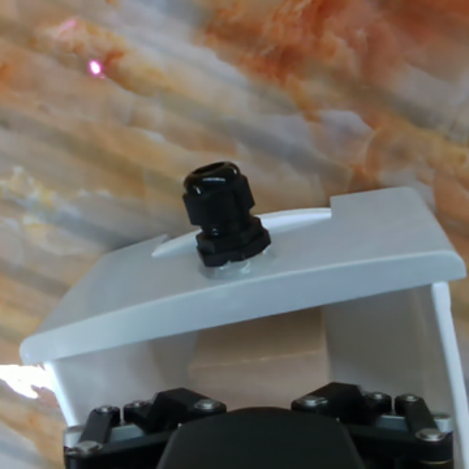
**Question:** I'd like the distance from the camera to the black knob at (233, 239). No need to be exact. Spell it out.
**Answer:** nine inches

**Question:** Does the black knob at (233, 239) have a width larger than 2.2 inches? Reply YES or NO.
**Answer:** NO

